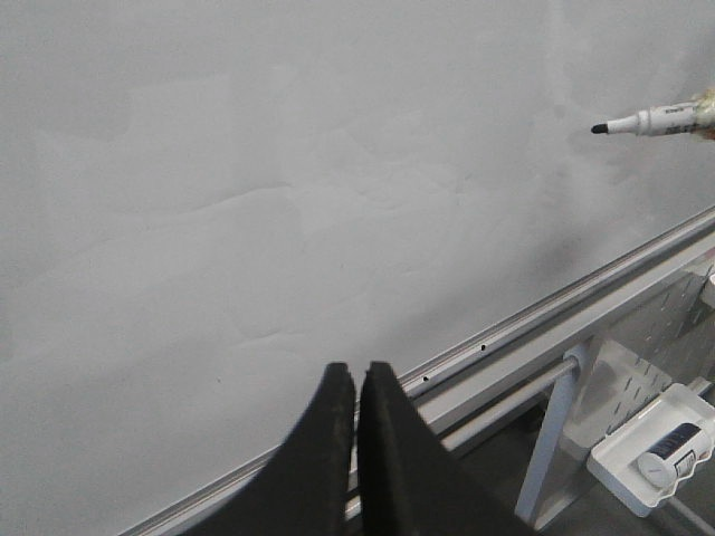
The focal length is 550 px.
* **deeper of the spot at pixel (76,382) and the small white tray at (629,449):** small white tray at (629,449)
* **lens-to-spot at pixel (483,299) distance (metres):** 0.315
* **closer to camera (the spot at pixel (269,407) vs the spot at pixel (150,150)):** spot at pixel (150,150)
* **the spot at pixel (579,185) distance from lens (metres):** 0.327
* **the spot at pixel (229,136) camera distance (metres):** 0.168
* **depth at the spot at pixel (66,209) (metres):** 0.152
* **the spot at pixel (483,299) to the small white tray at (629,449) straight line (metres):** 0.494
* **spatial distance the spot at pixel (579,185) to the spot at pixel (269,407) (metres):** 0.217
